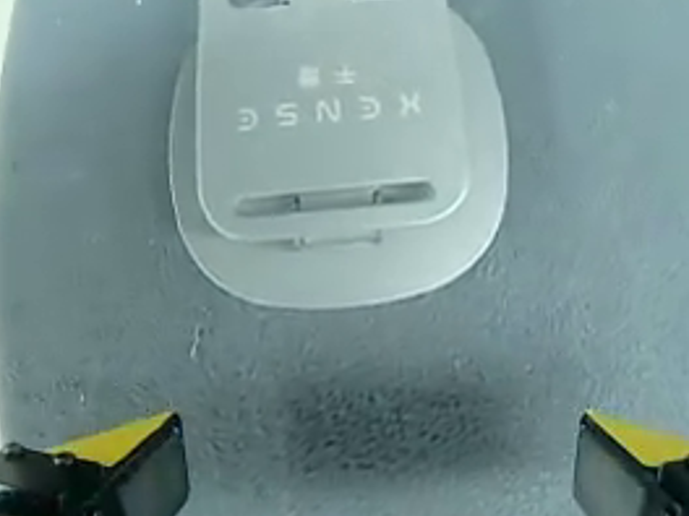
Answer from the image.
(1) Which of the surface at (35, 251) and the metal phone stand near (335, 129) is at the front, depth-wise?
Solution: The metal phone stand near (335, 129), it seems.
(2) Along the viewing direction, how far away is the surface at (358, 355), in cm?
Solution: 13.5 centimetres.
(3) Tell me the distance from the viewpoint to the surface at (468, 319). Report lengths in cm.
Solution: Its depth is about 13.4 centimetres.
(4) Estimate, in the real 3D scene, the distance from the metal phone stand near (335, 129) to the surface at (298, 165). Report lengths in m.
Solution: approx 0.011 metres
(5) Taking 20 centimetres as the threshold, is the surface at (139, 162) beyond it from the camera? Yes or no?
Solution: no
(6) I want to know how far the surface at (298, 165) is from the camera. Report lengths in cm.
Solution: Approximately 11.6 centimetres.
